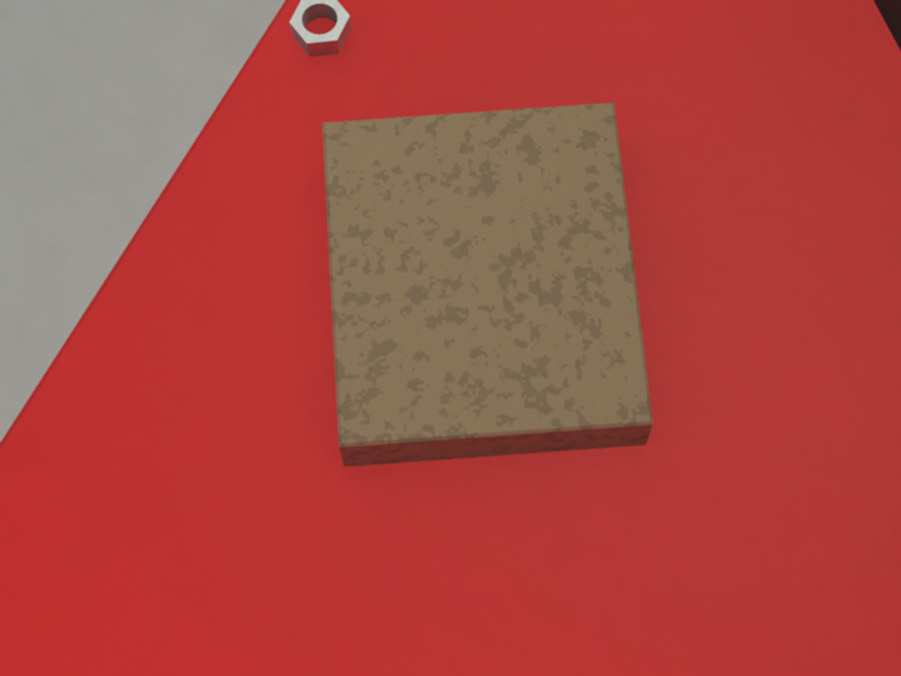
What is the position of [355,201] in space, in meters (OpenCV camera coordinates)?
(-0.027, -0.039, 0.477)

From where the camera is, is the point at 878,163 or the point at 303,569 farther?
the point at 878,163

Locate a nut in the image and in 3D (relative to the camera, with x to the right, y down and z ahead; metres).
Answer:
(325, 40), at (-0.038, -0.090, 0.509)

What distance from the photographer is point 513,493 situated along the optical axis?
0.47m

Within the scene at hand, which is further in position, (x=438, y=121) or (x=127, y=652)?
(x=438, y=121)

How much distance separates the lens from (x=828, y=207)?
498 mm

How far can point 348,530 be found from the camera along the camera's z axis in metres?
0.47

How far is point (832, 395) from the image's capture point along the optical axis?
47.7 centimetres

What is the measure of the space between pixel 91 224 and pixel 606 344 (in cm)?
111.4

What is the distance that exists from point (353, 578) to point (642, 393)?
0.09 meters

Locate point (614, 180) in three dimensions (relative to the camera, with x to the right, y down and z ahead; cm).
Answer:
(4.7, -4.5, 47.8)

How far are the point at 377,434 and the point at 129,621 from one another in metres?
0.09

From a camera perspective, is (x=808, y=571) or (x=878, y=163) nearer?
(x=808, y=571)

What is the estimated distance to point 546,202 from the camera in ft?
1.56

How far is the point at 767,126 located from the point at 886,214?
4.4 cm

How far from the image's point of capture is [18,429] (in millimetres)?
476

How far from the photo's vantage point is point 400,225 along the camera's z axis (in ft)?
1.55

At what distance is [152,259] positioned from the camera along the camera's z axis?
0.49 m
